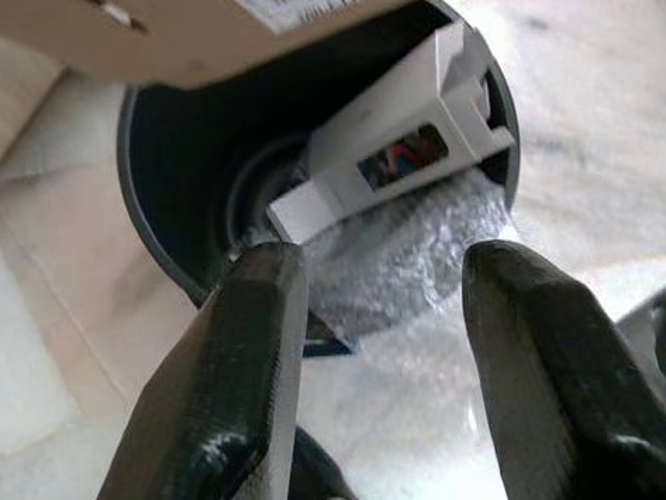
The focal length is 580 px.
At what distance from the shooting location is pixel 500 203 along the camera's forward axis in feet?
1.292

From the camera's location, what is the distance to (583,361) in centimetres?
6.3

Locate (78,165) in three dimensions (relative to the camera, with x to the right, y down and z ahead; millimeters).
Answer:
(-300, -100, 673)

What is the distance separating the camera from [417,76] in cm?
44.6

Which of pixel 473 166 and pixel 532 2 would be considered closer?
pixel 473 166

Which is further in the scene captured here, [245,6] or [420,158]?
[420,158]

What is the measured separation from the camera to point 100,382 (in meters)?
0.642

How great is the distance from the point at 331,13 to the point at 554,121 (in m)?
0.520

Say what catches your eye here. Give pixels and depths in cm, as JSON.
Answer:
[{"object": "bin", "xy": [154, 207], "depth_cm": 41.6}]

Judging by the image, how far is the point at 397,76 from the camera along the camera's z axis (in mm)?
471

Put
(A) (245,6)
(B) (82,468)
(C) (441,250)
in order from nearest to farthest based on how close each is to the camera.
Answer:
1. (A) (245,6)
2. (C) (441,250)
3. (B) (82,468)

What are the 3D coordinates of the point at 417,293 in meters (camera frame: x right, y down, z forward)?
(0.057, 0.029, 0.388)

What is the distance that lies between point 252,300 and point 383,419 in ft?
1.965

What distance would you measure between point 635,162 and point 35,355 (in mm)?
741

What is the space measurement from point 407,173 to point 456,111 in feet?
0.228

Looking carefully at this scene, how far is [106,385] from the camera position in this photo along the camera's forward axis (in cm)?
64.1

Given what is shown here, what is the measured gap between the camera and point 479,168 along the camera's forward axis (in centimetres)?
42.7

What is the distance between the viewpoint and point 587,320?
68 mm
